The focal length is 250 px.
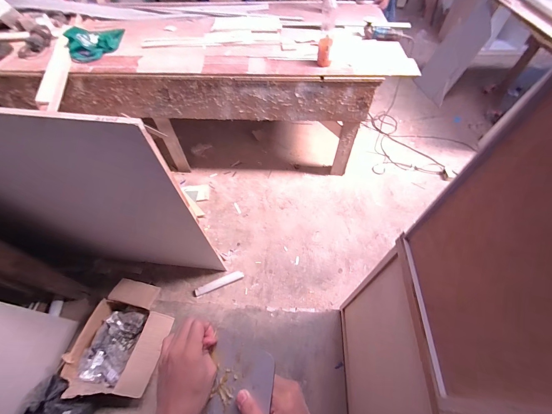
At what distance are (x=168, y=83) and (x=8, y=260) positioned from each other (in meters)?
1.203

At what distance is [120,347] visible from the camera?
49.52 inches

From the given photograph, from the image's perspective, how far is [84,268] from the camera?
1475 mm

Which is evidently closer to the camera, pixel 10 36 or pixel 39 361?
pixel 39 361

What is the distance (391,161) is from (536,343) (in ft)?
6.759

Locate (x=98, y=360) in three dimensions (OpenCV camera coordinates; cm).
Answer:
(-87.4, 75.8, 122.6)

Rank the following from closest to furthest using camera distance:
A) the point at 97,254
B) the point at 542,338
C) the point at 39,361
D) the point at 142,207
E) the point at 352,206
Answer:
the point at 542,338
the point at 39,361
the point at 97,254
the point at 142,207
the point at 352,206

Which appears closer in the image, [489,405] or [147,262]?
[489,405]

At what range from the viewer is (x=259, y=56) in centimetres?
160.2

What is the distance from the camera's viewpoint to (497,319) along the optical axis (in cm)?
40.8

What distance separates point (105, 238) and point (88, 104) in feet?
3.028

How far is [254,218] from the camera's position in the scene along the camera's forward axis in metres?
1.882

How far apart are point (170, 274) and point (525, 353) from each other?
176.0 cm

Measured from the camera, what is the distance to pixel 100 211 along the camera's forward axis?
1.466 m

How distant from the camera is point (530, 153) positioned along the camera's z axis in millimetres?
382

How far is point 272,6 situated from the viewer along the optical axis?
2.168 m

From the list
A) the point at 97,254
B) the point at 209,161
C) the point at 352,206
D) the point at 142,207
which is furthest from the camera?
the point at 209,161

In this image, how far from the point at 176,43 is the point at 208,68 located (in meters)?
0.512

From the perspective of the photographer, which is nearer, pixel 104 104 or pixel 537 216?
pixel 537 216

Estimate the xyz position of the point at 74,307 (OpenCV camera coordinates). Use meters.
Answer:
(-1.201, 0.600, 1.486)

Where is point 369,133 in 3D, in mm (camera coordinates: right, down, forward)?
(908, -710, 2418)

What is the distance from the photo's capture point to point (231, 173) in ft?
7.102

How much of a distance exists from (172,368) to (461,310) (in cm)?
51.7
